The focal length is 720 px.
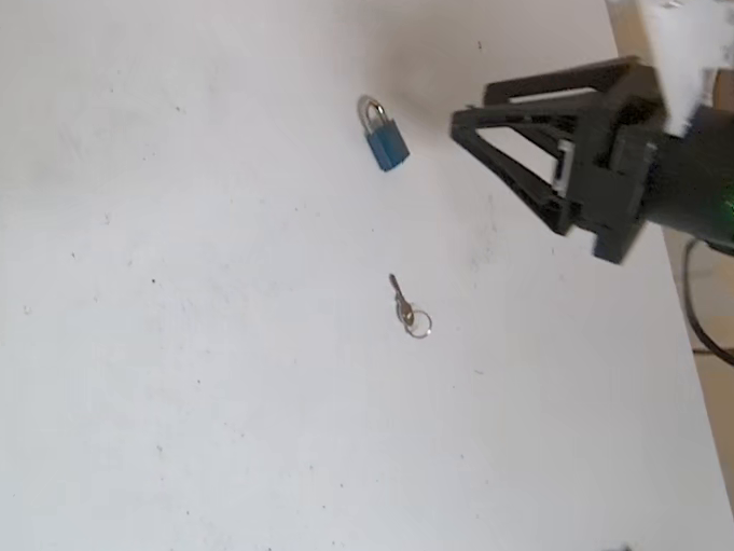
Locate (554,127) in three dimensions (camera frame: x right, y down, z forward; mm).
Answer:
(89, -71, 378)

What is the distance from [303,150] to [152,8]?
4.50 inches

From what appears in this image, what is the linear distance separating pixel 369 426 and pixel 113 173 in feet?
0.64

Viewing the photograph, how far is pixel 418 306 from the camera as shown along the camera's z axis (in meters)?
0.46

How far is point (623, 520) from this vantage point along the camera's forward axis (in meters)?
0.59

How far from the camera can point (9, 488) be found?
0.875 ft

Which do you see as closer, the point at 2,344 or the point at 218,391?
the point at 2,344

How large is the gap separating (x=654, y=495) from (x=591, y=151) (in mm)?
365

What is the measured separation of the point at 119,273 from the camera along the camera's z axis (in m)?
0.31

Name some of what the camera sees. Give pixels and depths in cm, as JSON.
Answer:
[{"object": "tiny key", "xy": [404, 306], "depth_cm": 45.3}]

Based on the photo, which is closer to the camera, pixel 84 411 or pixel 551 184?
pixel 84 411

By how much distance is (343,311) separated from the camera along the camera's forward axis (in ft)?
1.36

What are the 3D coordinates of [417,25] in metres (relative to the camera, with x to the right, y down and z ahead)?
(0.033, -0.167, 0.513)

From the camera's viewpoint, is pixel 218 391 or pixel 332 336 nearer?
pixel 218 391

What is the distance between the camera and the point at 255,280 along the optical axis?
14.64 inches

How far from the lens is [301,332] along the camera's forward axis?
1.275 feet

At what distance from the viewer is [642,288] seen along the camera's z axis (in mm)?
690

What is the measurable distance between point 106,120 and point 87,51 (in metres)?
0.03
